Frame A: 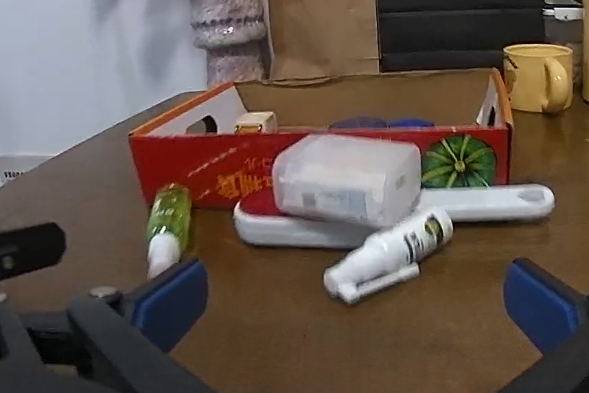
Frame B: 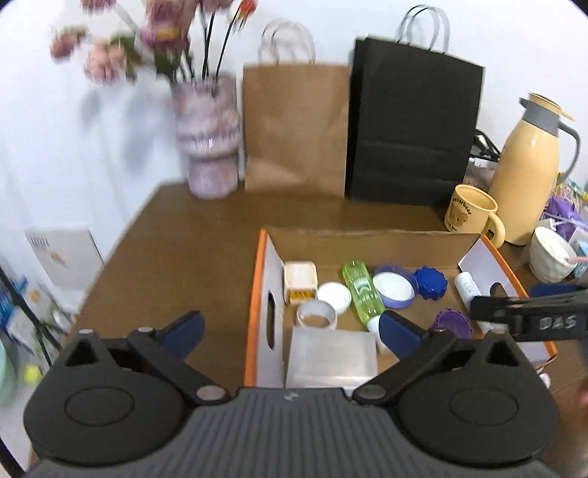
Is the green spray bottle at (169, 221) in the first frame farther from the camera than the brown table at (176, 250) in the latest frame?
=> No.
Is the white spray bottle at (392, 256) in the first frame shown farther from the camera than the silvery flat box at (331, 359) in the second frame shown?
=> Yes.
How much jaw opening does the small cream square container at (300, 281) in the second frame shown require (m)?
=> 0.040m.
